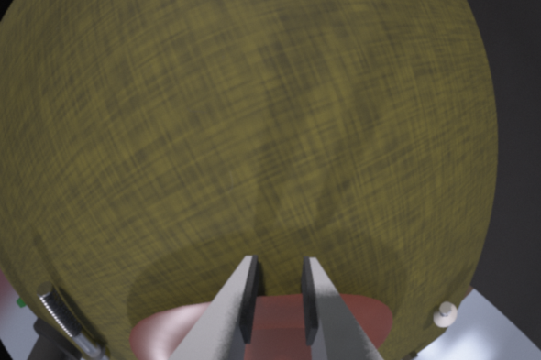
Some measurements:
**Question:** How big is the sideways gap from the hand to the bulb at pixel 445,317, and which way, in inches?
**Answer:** Roughly 8 inches right.

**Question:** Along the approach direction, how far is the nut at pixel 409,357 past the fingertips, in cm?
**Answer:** 3 centimeters from the fingertips.

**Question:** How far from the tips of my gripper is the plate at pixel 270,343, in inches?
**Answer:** My estimate: 3 inches.

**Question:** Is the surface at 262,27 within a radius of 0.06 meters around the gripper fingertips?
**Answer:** no

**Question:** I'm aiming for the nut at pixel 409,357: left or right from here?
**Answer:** For the nut at pixel 409,357, it's right.

